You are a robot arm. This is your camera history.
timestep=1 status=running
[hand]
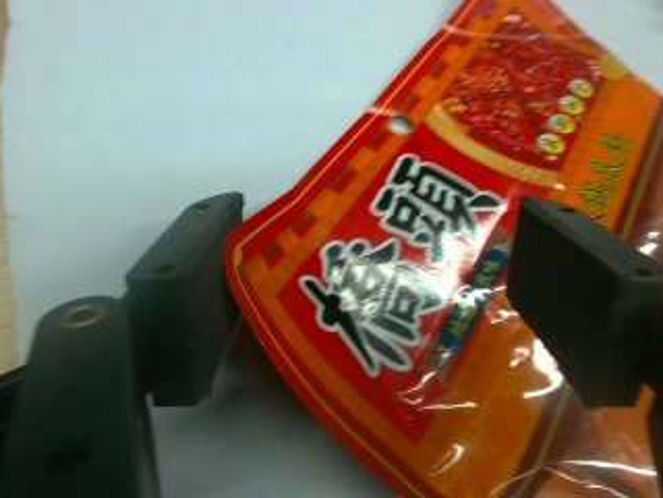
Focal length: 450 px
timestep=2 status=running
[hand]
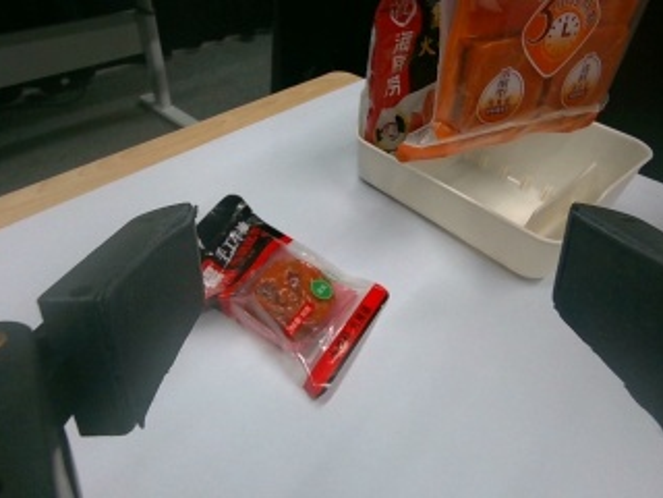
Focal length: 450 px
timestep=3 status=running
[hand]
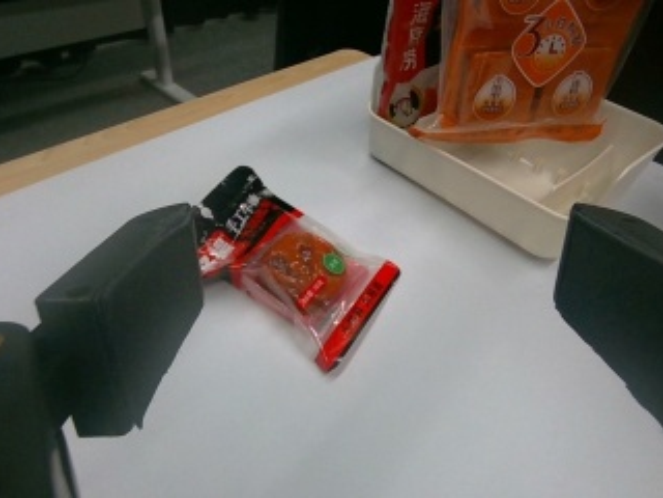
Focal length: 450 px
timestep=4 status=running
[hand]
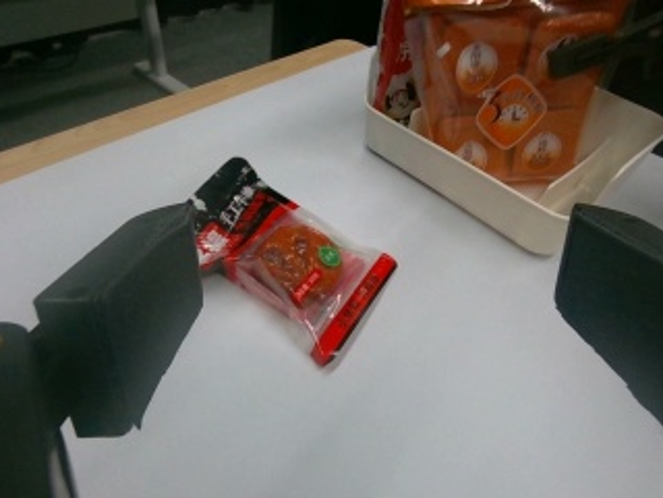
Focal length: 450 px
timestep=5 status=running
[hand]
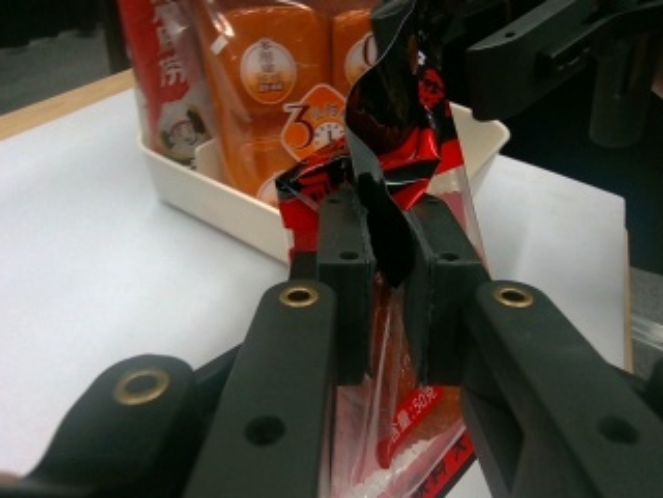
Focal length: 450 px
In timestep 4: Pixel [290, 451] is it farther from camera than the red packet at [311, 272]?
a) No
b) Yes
a
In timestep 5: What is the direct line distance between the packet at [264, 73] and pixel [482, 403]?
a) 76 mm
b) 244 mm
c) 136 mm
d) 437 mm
b
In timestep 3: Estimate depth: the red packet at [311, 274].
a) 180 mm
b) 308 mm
b
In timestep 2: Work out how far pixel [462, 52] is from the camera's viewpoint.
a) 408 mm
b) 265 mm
b
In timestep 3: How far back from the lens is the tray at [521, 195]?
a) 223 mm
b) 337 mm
b
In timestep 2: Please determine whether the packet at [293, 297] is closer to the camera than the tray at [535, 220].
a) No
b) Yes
b
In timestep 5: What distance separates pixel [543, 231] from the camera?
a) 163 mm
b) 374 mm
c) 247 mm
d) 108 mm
b
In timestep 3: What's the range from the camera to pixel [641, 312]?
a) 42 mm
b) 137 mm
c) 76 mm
c
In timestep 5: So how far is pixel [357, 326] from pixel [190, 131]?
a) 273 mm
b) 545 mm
a
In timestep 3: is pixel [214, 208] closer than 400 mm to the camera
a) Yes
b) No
a
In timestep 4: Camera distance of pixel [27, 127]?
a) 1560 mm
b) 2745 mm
a
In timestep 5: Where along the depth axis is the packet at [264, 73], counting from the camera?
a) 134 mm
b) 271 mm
b
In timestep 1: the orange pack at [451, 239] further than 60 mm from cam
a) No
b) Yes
b
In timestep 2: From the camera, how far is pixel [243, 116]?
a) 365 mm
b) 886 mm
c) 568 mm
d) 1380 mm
c
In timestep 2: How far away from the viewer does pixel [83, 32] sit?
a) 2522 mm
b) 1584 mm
b
